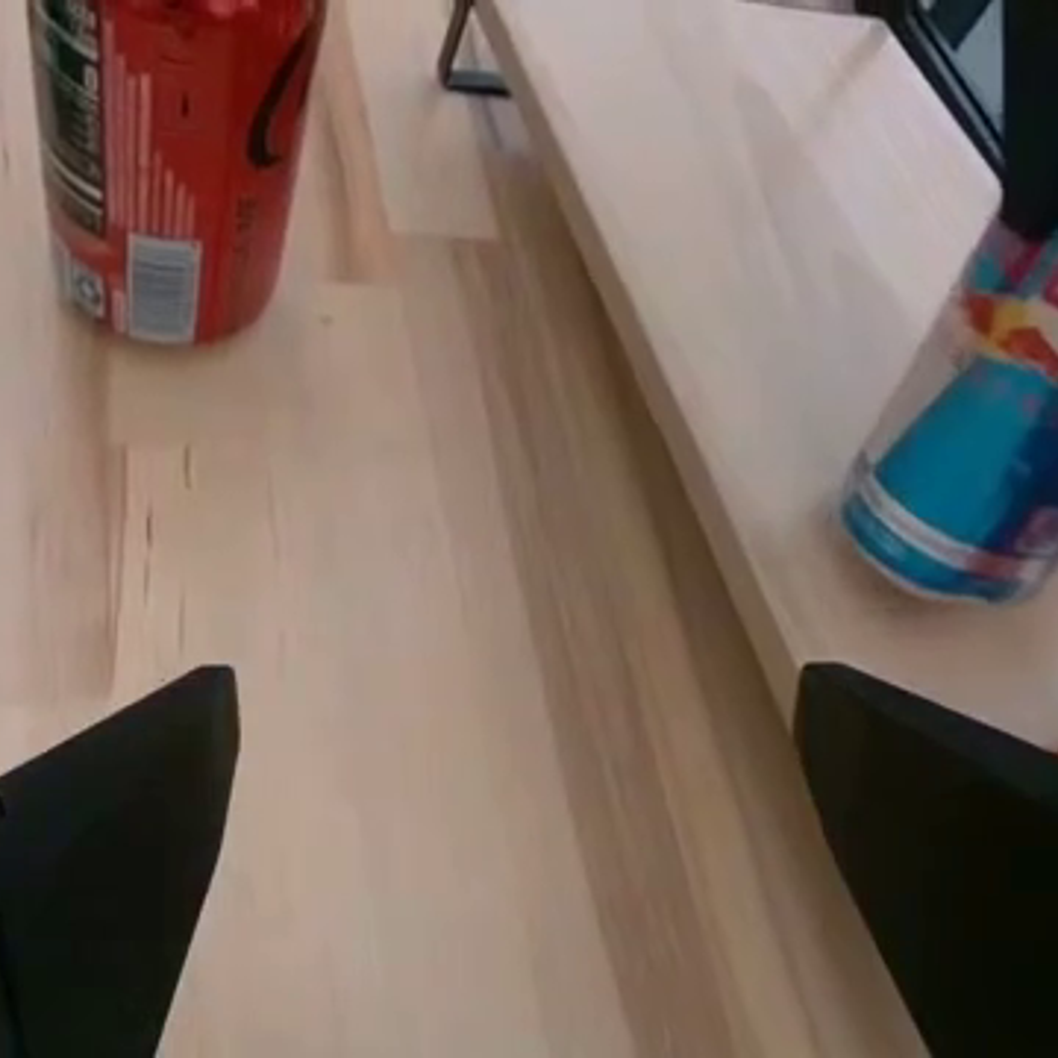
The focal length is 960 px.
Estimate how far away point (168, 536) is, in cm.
25.0
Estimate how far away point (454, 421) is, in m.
0.295
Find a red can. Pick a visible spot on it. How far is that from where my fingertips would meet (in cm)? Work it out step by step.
Where the fingertips would meet: pixel (535, 698), depth ≈ 10.9 cm
Red can: pixel (168, 74), depth ≈ 19.8 cm
Forward = object depth - fingertip depth = 19.8 - 10.9 = 8.9 cm
Right of the fingertips ≈ -6.7 cm
Down from the fingertips ≈ -11.5 cm
Distance = √(forward² + right² + down²) = √(8.9² + (-6.7)² + (-11.5)²) = 16.0 cm
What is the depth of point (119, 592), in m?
0.239
